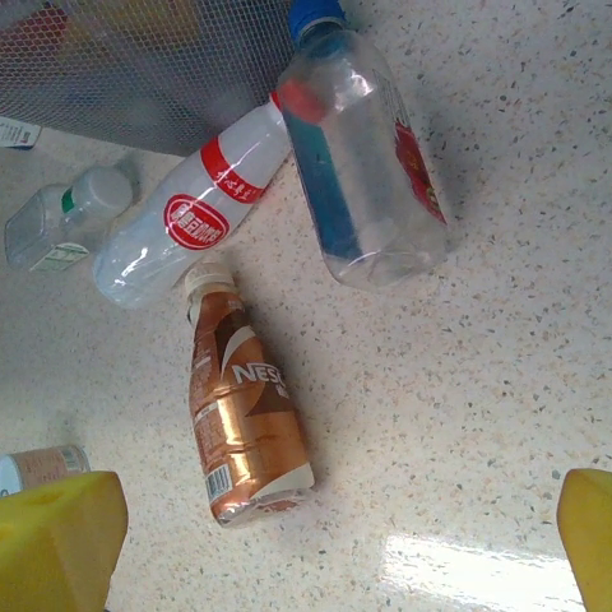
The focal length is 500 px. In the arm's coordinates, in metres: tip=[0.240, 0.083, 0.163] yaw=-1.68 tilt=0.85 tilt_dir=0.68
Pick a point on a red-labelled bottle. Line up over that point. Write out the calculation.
Red-labelled bottle: pixel (185, 223)
Where the gripper would land: (566, 416)
Gap right in the picture ≈ -0.212 m
Gap up in the picture ≈ 0.114 m
Picture right, in the arm's axes = (cos(yaw), sin(yaw)) = (cos(-1.68), sin(-1.68)) = (-0.109, -0.994)
Picture up, in the arm's axes = (-sin(yaw), cos(yaw)) = (0.994, -0.109)
Move = gap right × picture right + gap up × picture up = -0.212 × (-0.109, -0.994) + 0.114 × (0.994, -0.109) = (0.136, 0.198) m
Goal = tip + move = (0.240, 0.083) + (0.136, 0.198) = (0.376, 0.281) m
Length of the move = √(0.136² + 0.198²) = 0.240 m
Lined up before the move (within 0.02 m)? 0.240 ≥ 0.02, so no
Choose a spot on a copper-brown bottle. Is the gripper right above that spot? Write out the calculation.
Copper-brown bottle: pixel (242, 415)
Where the gripper would land: (566, 416)
Gap right in the picture ≈ -0.151 m
Gap up in the picture ≈ -0.003 m
Picture right, in the arm's axes = (cos(yaw), sin(yaw)) = (cos(-1.68), sin(-1.68)) = (-0.109, -0.994)
Picture up, in the arm's axes = (-sin(yaw), cos(yaw)) = (0.994, -0.109)
Move = gap right × picture right + gap up × picture up = -0.151 × (-0.109, -0.994) + (-0.003) × (0.994, -0.109) = (0.013, 0.150) m
Goal = tip + move = (0.240, 0.083) + (0.013, 0.150) = (0.253, 0.233) m
Length of the move = √(0.013² + 0.150²) = 0.151 m
Lined up (within 0.02 m)? 0.151 ≥ 0.02, so no
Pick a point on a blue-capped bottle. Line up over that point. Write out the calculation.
Blue-capped bottle: pixel (364, 166)
Where the gripper would land: (566, 416)
Gap right in the picture ≈ -0.062 m
Gap up in the picture ≈ 0.110 m
Picture right, in the arm's axes = (cos(yaw), sin(yaw)) = (cos(-1.68), sin(-1.68)) = (-0.109, -0.994)
Picture up, in the arm's axes = (-sin(yaw), cos(yaw)) = (0.994, -0.109)
Move = gap right × picture right + gap up × picture up = -0.062 × (-0.109, -0.994) + 0.110 × (0.994, -0.109) = (0.116, 0.050) m
Goal = tip + move = (0.240, 0.083) + (0.116, 0.050) = (0.356, 0.133) m
Length of the move = √(0.116² + 0.050²) = 0.126 m
Lined up before the move (within 0.02 m)? 0.126 ≥ 0.02, so no
